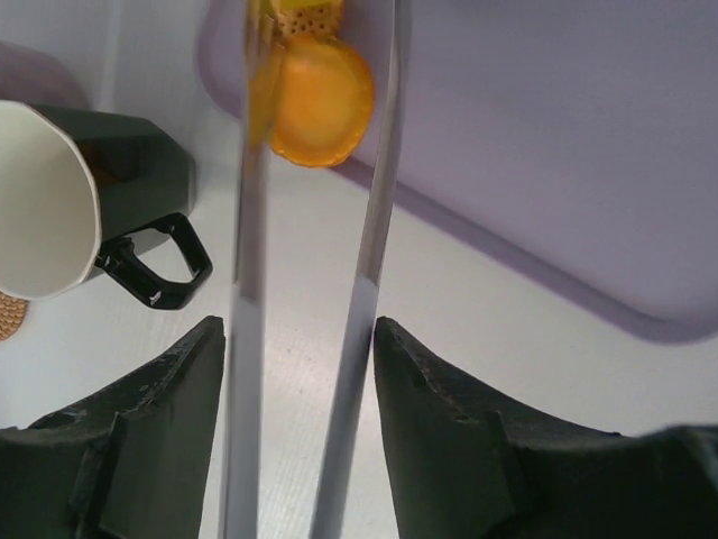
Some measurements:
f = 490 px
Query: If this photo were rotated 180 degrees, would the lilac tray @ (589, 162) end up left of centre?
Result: yes
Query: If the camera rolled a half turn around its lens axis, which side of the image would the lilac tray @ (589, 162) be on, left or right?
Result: left
